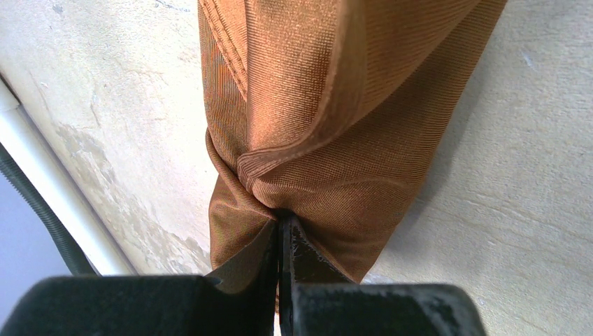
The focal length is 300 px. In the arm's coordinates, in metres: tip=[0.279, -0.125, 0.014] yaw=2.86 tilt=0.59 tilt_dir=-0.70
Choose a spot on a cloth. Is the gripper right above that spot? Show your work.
Cloth: pixel (336, 75)
Going straight down, the gripper lands at: (294, 212)
Gap right in the image ≈ 0.030 m
Gap up in the image ≈ 0.081 m
Image right, in the arm's axes = (cos(yaw), sin(yaw)) = (cos(2.86), sin(2.86)) = (-0.961, 0.278)
Image up, in the arm's axes = (-sin(yaw), cos(yaw)) = (-0.278, -0.961)
Move = gap right · image right + gap up · image up = 0.030 · (-0.961, 0.278) + 0.081 · (-0.278, -0.961) = (-0.051, -0.070) m
Goal = tip + move = (0.279, -0.125) + (-0.051, -0.070) = (0.228, -0.195) m
Length of the move = √((-0.051)² + (-0.070)²) = 0.087 m
Lined up (within 0.02 m)? 0.087 ≥ 0.02, so no
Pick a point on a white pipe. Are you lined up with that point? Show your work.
White pipe: pixel (23, 141)
Going straight down, the gripper lands at: (294, 212)
Gap right in the image ≈ -0.296 m
Gap up in the image ≈ -0.037 m (as if seen from straight overhead; perspective puts the point's pixel above the landing spot)
Image right, in the arm's axes = (cos(yaw), sin(yaw)) = (cos(2.86), sin(2.86)) = (-0.961, 0.278)
Image up, in the arm's axes = (-sin(yaw), cos(yaw)) = (-0.278, -0.961)
Move = gap right · image right + gap up · image up = -0.296 · (-0.961, 0.278) + (-0.037) · (-0.278, -0.961) = (0.295, -0.047) m
Goal = tip + move = (0.279, -0.125) + (0.295, -0.047) = (0.574, -0.172) m
Length of the move = √(0.295² + (-0.047)²) = 0.299 m
Lined up (within 0.02 m)? 0.299 ≥ 0.02, so no
